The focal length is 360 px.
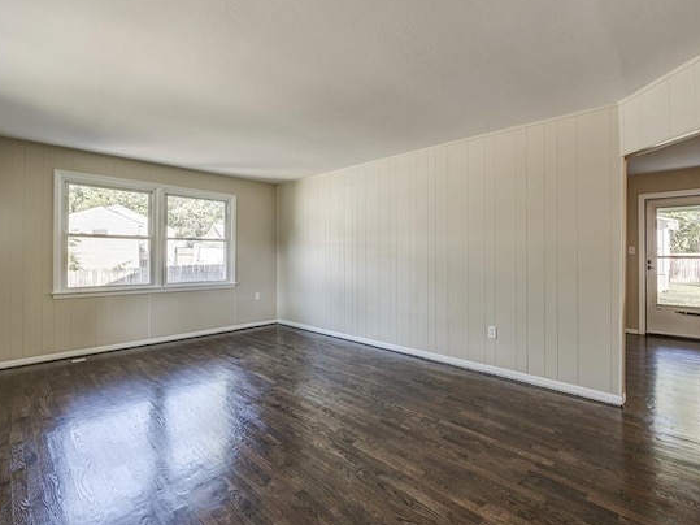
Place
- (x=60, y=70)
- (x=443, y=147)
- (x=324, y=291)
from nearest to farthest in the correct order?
(x=60, y=70)
(x=443, y=147)
(x=324, y=291)

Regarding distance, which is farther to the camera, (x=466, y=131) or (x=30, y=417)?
(x=466, y=131)

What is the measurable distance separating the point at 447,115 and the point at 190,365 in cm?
366

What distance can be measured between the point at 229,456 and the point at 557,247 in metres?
3.16

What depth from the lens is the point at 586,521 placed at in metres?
1.73

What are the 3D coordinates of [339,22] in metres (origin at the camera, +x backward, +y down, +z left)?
(-1.89, -1.27, 0.06)

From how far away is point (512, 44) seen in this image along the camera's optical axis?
215cm

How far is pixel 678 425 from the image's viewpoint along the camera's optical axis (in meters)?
2.71

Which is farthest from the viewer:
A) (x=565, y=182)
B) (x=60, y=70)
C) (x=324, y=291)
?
(x=324, y=291)

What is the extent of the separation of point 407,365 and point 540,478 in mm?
2031

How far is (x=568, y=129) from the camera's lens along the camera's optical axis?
3266 mm

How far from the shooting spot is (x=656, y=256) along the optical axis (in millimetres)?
5685

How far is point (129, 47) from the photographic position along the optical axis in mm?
2062

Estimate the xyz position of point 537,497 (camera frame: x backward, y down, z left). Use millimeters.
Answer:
(-1897, 1189, -945)

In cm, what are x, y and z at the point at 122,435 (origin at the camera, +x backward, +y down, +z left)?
(-241, 118, 155)

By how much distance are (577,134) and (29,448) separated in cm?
472

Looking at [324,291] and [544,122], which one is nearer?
[544,122]

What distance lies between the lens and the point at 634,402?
123 inches

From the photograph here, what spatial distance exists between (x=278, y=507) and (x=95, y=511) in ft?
2.88

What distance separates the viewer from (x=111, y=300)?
4.43 meters

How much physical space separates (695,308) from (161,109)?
7.21 m

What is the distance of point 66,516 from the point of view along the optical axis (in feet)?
5.44

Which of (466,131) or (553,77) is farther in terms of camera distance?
(466,131)
